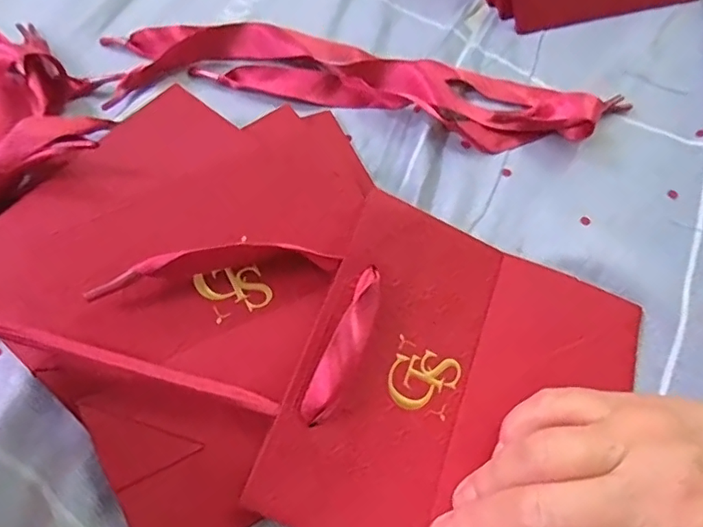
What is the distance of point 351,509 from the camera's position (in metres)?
0.199

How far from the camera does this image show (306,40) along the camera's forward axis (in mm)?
309

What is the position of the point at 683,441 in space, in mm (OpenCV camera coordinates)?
(109, 59, 173)

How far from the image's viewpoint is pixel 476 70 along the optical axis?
12.77 inches

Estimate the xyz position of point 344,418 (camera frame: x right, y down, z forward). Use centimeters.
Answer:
(-0.3, 6.1, 20.7)

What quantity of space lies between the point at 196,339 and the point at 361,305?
2.69 inches

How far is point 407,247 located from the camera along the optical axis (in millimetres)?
234

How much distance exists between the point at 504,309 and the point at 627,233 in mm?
88

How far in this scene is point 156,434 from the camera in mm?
197

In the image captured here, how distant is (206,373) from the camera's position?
0.208m

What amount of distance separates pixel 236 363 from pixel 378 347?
2.29 inches

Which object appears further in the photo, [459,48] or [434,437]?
[459,48]

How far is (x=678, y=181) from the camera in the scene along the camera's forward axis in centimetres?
28.8

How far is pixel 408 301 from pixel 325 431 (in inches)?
2.53

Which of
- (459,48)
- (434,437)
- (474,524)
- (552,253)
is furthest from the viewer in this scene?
(459,48)

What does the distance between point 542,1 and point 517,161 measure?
126 millimetres

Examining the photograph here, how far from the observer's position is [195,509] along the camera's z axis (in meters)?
0.193

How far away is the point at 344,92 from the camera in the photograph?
30.8cm

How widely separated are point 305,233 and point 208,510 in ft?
0.380

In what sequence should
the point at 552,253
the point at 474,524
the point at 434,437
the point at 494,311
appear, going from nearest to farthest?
the point at 474,524, the point at 434,437, the point at 494,311, the point at 552,253

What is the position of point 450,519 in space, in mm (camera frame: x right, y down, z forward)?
(36, 94, 193)

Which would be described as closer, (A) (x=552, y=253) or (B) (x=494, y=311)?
(B) (x=494, y=311)
